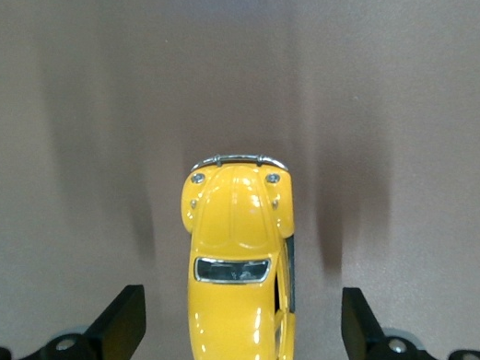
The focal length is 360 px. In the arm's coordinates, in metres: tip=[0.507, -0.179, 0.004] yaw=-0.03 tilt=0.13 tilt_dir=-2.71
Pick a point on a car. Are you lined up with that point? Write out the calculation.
Car: pixel (240, 277)
Spot straight below the gripper: (246, 296)
Error right in the picture ≈ 0.002 m
Error up in the picture ≈ 0.022 m
Picture right, in the arm's axes = (cos(yaw), sin(yaw)) = (cos(-0.03), sin(-0.03)) = (1.000, -0.030)
Picture up, in the arm's axes = (-sin(yaw), cos(yaw)) = (0.030, 1.000)
Move = error right × picture right + error up × picture up = 0.002 × (1.000, -0.030) + 0.022 × (0.030, 1.000) = (0.003, 0.022) m
New position = tip + move = (0.507, -0.179) + (0.003, 0.022) = (0.510, -0.157) m
Length of the move = √(0.003² + 0.022²) = 0.022 m
Lined up (within 0.02 m)? 0.022 ≥ 0.02, so no
